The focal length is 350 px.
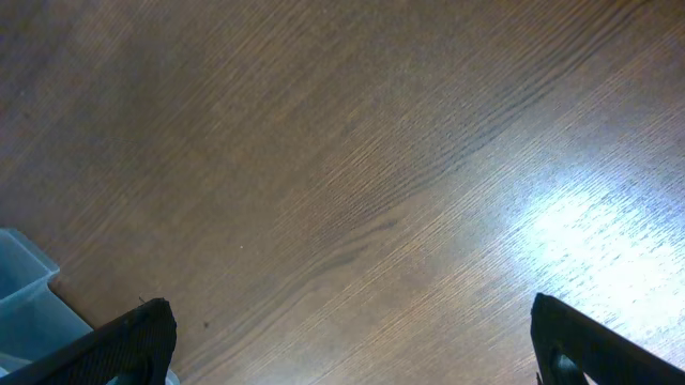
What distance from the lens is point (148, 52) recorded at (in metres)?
0.297

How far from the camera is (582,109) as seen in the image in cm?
28.4

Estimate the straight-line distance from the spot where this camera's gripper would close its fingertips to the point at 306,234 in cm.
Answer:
22.5

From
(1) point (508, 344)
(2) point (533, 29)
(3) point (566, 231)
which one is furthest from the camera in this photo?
(1) point (508, 344)

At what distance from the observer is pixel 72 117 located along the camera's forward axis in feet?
1.019

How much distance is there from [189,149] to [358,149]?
0.492ft

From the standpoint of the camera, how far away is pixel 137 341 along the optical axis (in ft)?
0.259

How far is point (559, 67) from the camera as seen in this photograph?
27.9 centimetres

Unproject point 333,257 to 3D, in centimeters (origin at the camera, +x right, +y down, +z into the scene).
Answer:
(-0.5, 6.1, 32.0)

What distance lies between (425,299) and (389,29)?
0.240m

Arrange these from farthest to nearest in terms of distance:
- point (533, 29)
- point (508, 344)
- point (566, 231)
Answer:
point (508, 344) > point (566, 231) > point (533, 29)

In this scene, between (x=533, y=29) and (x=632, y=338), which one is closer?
(x=533, y=29)

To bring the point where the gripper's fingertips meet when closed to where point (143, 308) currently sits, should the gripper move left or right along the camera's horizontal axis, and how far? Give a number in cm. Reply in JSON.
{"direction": "left", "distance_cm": 4.7}

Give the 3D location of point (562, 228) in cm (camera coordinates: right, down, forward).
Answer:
(19.6, 3.3, 30.3)

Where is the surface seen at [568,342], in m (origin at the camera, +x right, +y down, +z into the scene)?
(0.052, 0.034, 0.078)

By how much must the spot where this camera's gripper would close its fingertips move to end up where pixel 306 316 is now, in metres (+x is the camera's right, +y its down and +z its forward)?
(-0.031, 0.085, 0.237)

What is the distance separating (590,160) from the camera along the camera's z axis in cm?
29.1

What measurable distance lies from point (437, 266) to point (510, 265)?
0.213 ft

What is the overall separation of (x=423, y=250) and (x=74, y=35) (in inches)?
14.14

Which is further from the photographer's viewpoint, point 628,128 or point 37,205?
point 37,205

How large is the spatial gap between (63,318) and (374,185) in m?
0.334

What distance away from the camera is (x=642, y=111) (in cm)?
28.1

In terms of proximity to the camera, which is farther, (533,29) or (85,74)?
(85,74)

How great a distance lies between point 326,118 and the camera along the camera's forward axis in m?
0.298

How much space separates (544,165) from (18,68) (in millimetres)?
467

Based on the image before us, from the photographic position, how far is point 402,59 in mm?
285

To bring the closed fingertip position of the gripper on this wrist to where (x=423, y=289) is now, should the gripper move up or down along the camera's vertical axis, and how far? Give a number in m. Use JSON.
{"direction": "down", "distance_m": 0.056}
